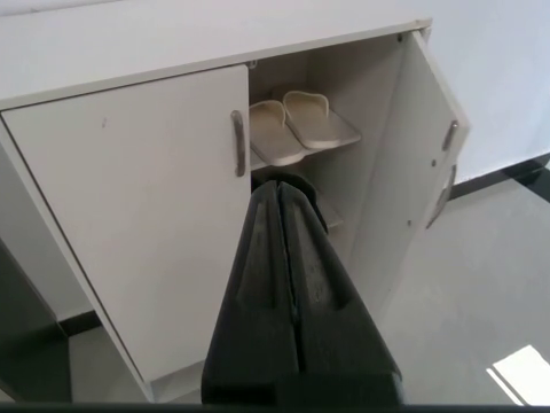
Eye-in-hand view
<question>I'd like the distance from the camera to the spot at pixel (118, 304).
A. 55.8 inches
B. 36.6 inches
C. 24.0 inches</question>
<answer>C. 24.0 inches</answer>
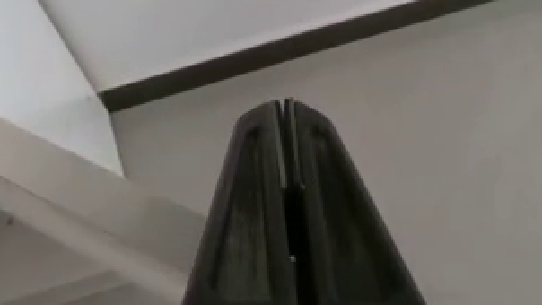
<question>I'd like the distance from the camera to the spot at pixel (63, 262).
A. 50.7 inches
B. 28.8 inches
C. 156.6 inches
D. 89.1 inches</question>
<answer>B. 28.8 inches</answer>
